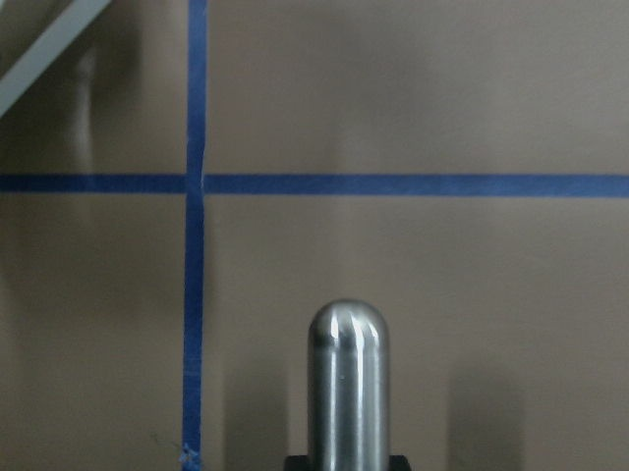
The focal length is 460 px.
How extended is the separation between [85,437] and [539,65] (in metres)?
0.282

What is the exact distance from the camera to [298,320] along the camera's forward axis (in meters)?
0.214

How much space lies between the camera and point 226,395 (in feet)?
0.725

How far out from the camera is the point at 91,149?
9.27 inches

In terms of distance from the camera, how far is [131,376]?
0.231 meters

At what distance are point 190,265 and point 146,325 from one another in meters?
0.038

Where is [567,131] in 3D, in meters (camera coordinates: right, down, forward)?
(0.106, -0.045, 0.192)

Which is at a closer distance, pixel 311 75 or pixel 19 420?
pixel 311 75

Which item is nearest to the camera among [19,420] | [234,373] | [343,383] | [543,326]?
[343,383]

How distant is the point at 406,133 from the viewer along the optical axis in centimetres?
20.5

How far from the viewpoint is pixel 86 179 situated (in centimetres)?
23.6

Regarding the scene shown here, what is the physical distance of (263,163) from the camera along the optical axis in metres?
0.218

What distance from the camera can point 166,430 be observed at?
22.8 cm

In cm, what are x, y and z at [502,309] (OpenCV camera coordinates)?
(8.1, 3.1, 19.7)

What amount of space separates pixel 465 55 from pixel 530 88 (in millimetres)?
31

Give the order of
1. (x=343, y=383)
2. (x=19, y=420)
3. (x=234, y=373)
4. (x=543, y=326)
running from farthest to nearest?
(x=19, y=420)
(x=234, y=373)
(x=543, y=326)
(x=343, y=383)

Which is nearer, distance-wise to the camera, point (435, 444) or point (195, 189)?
point (435, 444)

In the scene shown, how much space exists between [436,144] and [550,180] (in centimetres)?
5.0

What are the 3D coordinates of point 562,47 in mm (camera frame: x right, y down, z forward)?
(105, -81, 193)

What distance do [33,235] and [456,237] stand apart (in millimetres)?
216

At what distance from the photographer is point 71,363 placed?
23.8cm

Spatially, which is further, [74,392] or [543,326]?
[74,392]

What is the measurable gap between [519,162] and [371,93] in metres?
0.071
